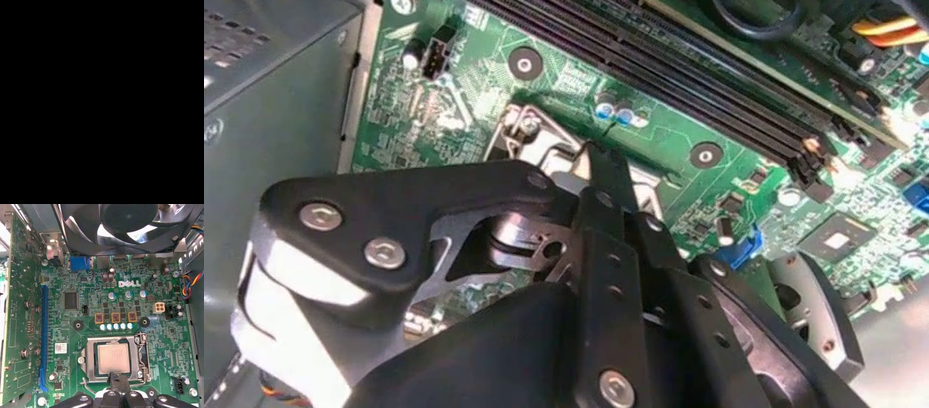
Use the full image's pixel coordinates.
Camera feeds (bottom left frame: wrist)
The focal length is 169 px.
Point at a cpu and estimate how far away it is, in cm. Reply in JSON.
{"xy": [114, 358], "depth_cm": 17.6}
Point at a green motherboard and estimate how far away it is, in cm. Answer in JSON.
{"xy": [98, 298], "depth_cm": 19.6}
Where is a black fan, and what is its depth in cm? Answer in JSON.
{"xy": [127, 225], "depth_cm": 11.6}
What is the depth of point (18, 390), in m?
0.126
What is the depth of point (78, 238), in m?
0.135
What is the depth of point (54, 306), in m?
0.194
